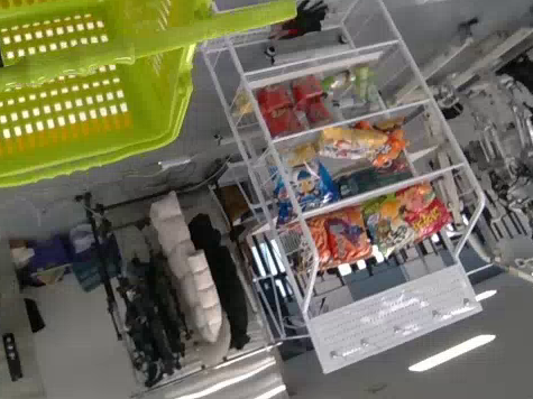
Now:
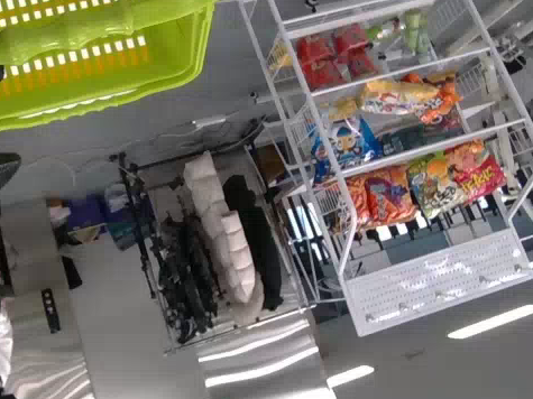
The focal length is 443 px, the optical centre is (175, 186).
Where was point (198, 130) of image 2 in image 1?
[163, 171]
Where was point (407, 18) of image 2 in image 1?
[357, 71]
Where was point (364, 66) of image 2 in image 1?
[320, 114]
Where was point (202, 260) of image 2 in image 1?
[169, 300]
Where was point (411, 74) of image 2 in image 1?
[362, 122]
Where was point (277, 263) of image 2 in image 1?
[243, 302]
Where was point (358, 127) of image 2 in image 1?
[317, 170]
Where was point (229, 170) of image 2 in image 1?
[194, 210]
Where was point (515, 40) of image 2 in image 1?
[452, 89]
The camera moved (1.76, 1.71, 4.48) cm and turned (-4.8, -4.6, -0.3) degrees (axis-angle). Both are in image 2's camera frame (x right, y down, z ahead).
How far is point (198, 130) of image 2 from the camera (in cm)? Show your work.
Match in image 1: (163, 171)
Lens distortion: small
With the camera's turn undone = (163, 171) rotated by (4.8, 4.6, 0.3) degrees = (199, 134)
Disparity in y = 134 − 130 = 4 px, too small to triangulate
Depth ≈ 345.1 cm
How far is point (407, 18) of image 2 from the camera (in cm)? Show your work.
Match in image 1: (357, 71)
Lens distortion: small
With the camera's turn undone = (357, 71) rotated by (4.8, 4.6, 0.3) degrees = (406, 26)
Disparity in y = 26 − 18 = 8 px, too small to triangulate
Depth ≈ 167.6 cm
